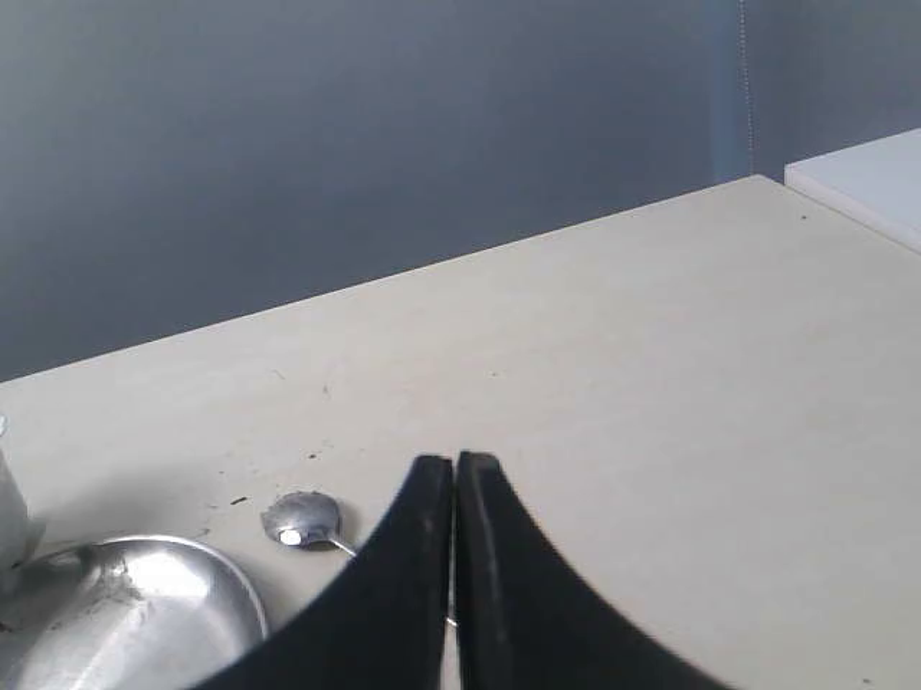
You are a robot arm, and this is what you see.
wrist view, fingers at the spoon seen at (302, 521), up or down?
Down
Could you work out how far sideways the hand has to go to line up with the spoon seen at (302, 521)? Use cm.
Left: 8.7 cm
How far in the gripper's pointing direction does the spoon seen at (302, 521) lie beyond the fingertips? Use cm.
24.4 cm
